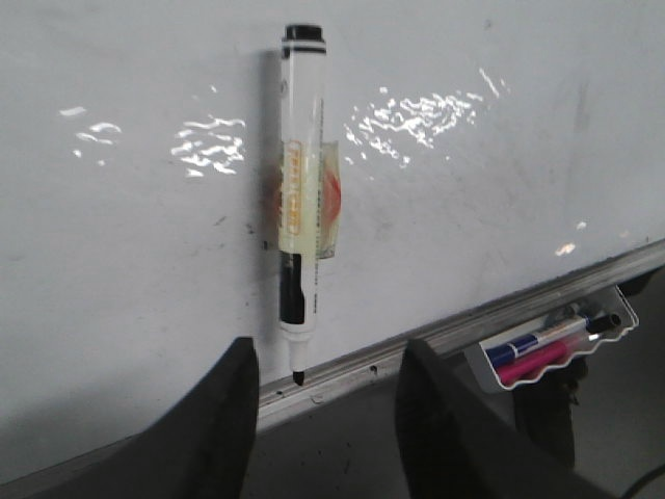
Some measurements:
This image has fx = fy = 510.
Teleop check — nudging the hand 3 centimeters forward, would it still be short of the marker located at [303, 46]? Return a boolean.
true

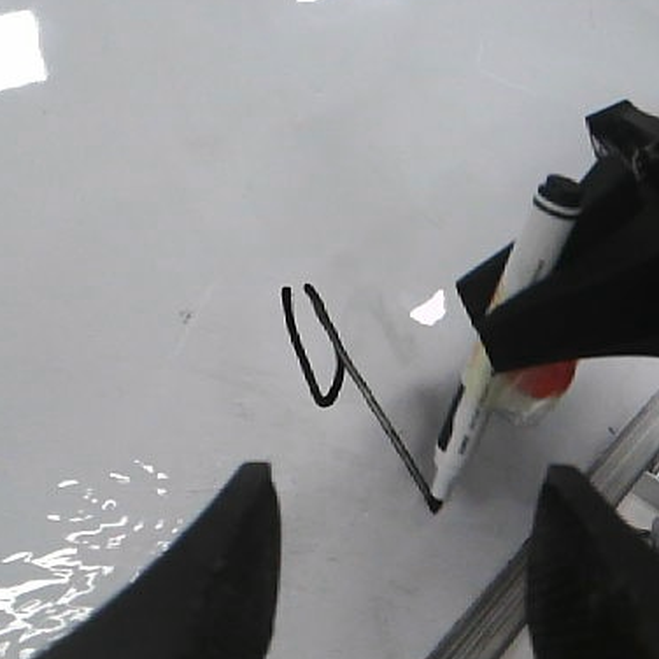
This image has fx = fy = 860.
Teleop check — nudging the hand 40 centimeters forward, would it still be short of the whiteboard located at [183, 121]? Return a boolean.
false

